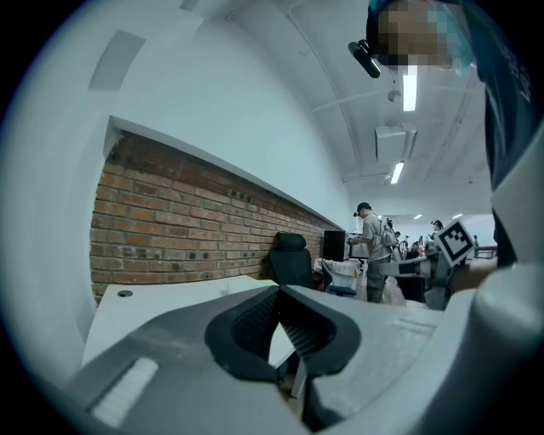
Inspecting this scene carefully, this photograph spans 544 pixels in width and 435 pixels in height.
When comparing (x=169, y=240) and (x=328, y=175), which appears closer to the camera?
(x=169, y=240)

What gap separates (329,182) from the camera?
2.15 metres

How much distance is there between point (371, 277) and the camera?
1405 millimetres

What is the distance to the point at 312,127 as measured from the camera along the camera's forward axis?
1.63 meters

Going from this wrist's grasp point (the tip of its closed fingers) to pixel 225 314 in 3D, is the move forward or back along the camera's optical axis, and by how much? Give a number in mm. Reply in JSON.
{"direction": "back", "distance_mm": 52}

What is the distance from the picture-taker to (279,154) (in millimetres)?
977

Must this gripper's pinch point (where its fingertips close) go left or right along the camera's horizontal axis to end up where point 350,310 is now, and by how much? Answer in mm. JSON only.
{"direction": "right", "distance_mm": 35}

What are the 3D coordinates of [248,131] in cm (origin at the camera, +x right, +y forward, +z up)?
(-17.6, 71.9, 57.7)

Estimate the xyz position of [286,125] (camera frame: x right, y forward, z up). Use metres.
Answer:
(0.097, 1.065, 0.918)

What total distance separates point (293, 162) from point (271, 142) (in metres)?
0.33

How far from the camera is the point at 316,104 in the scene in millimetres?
1538

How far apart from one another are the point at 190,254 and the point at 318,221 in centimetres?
185.3

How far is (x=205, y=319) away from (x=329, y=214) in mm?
2255

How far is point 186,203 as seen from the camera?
58.9cm

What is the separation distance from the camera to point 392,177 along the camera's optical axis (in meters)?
2.80

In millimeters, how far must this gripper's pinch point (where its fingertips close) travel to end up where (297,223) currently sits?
1400

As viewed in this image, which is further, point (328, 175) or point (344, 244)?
point (328, 175)

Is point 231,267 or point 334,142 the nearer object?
point 231,267

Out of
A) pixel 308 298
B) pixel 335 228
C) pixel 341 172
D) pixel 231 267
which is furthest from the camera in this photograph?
pixel 341 172

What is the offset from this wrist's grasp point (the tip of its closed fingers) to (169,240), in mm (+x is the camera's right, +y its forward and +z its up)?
(-524, 406, -41)

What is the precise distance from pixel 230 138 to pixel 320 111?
6.619 ft

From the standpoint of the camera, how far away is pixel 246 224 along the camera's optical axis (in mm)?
904

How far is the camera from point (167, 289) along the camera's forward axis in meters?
0.45

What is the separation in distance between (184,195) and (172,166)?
0.552 feet

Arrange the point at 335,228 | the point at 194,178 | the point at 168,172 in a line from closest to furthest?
1. the point at 168,172
2. the point at 194,178
3. the point at 335,228

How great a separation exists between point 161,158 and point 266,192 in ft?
2.55

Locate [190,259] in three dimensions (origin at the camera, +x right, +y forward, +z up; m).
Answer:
(-0.452, 0.594, -0.208)
